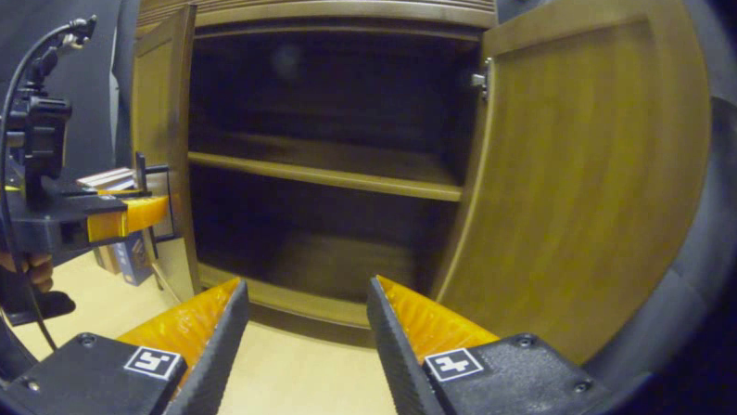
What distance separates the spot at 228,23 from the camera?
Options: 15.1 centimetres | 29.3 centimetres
29.3 centimetres
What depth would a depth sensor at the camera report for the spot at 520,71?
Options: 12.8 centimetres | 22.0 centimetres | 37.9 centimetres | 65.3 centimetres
22.0 centimetres
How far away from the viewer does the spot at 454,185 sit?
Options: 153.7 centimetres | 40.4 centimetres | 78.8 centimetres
40.4 centimetres
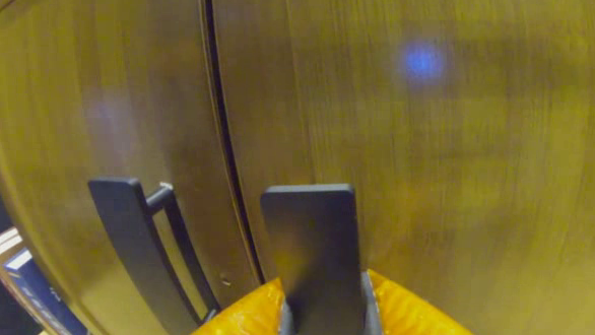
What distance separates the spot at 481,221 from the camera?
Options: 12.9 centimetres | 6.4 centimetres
12.9 centimetres
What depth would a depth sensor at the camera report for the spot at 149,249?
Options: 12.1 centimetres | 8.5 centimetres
12.1 centimetres
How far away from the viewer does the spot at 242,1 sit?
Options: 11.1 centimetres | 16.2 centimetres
11.1 centimetres
